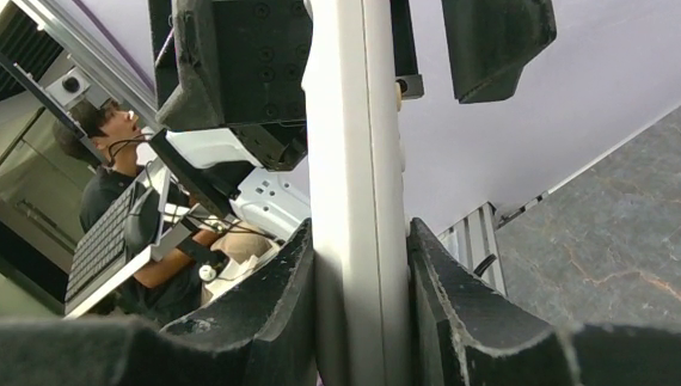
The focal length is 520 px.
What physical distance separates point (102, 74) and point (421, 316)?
808 mm

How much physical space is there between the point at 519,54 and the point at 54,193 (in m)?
5.052

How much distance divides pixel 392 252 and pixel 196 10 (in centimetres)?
7.6

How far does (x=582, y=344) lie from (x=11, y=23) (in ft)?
14.336

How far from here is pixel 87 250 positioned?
0.933 meters

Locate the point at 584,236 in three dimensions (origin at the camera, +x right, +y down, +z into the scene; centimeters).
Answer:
(28.3, 5.0, 58.2)

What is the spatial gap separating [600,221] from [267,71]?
506 millimetres

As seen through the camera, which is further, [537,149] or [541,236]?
[537,149]

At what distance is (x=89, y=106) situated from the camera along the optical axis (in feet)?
2.740

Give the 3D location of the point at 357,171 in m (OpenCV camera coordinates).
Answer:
(0.004, -0.005, 0.109)

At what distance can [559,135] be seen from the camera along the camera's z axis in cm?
74.3

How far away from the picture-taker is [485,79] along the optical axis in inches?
6.70

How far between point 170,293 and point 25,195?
11.404ft

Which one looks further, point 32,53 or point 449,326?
point 32,53

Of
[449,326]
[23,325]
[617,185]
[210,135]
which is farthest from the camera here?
[617,185]

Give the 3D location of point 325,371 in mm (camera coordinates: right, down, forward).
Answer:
(-3, 37, 111)

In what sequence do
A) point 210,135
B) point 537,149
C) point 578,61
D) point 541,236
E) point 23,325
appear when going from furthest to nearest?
point 537,149 → point 578,61 → point 541,236 → point 210,135 → point 23,325

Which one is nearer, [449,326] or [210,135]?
[449,326]

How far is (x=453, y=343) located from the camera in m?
0.065

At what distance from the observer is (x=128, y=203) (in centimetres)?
82.6

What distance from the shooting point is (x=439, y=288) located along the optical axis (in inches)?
3.63

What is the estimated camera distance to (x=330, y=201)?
112mm

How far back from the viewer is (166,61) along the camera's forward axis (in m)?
0.185
